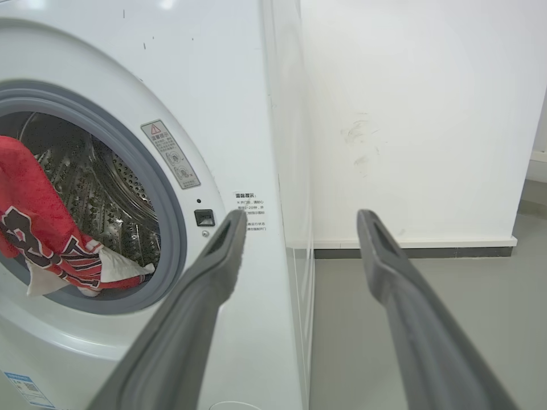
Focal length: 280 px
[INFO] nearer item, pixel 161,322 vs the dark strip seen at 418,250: Pixel 161,322.
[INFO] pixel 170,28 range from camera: 10.1 in.
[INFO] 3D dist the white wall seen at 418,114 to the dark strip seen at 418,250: 18.6 in.
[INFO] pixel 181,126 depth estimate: 11.6 in.
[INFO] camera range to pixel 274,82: 11.1 in.
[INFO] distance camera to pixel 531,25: 24.9 in.
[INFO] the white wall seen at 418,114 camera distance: 31.1 in.
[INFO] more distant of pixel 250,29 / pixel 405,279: Pixel 250,29.
